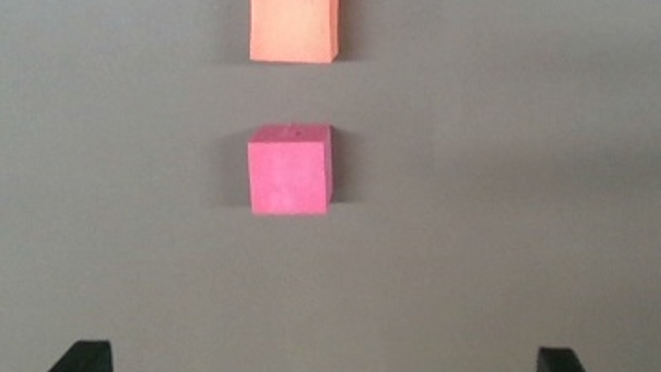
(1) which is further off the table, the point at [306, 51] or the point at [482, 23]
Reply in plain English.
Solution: It's the point at [306, 51].
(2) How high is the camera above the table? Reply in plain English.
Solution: It's 599 mm up.
